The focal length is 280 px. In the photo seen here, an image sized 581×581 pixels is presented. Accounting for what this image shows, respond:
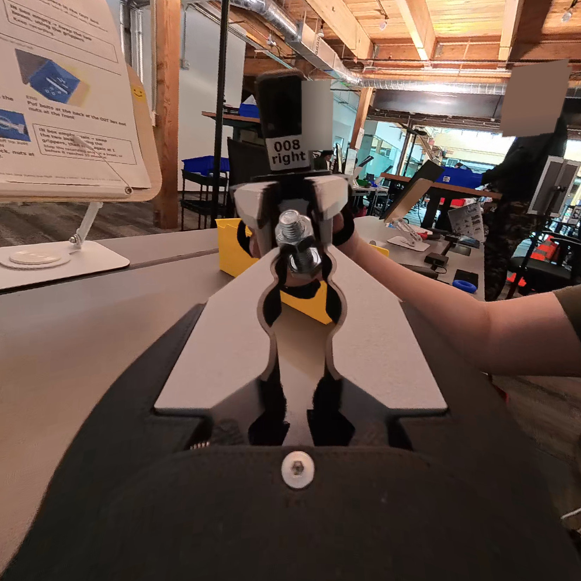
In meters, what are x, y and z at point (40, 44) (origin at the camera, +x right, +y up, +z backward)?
(-0.333, 0.333, -0.382)

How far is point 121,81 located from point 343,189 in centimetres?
50.5

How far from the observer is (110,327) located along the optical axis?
0.371 m

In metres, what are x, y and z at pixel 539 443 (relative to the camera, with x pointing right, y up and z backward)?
(1.104, -0.670, -1.225)

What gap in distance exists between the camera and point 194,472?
5.3cm

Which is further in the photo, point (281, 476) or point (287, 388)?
point (287, 388)

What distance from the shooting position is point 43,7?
1.258 ft

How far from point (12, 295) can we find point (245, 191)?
1.363ft

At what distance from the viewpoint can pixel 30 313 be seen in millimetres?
373

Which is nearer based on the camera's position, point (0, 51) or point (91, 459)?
point (91, 459)

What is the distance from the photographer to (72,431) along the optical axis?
0.808ft

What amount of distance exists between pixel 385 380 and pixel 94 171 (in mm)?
524

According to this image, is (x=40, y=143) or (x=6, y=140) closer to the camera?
(x=6, y=140)

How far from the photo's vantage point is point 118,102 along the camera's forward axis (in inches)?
18.13

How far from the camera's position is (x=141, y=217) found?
3498mm

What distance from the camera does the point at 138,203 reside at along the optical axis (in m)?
4.097

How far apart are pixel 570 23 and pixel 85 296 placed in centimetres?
659.2
